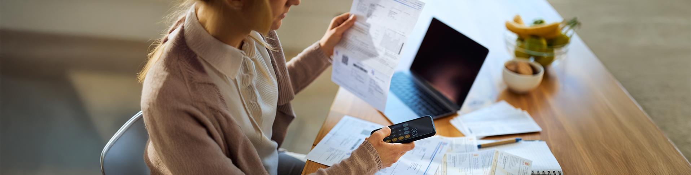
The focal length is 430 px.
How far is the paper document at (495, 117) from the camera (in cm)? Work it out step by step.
Endpoints: (451, 124), (530, 115)
Actual size ≈ 22.0 cm
Apparent size = √((530 - 451)² + (124 - 115)²) = 80 px
Distance from the camera = focal length × actual size / apparent size = 430 × 22.0 / 80 = 118.2 cm
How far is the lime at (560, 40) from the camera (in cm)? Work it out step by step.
Endpoints: (549, 46), (569, 37)
Actual size ≈ 7.6 cm
Apparent size = √((569 - 549)² + (46 - 37)²) = 22 px
Distance from the camera = focal length × actual size / apparent size = 430 × 7.6 / 22 = 148.5 cm
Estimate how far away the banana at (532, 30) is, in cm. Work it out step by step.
Endpoints: (506, 28), (560, 30)
Actual size ≈ 17.9 cm
Apparent size = √((560 - 506)² + (30 - 28)²) = 54 px
Distance from the camera = focal length × actual size / apparent size = 430 × 17.9 / 54 = 142.5 cm
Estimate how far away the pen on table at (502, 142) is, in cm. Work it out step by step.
Endpoints: (477, 146), (522, 139)
Actual size ≈ 11.5 cm
Apparent size = √((522 - 477)² + (146 - 139)²) = 46 px
Distance from the camera = focal length × actual size / apparent size = 430 × 11.5 / 46 = 107.5 cm
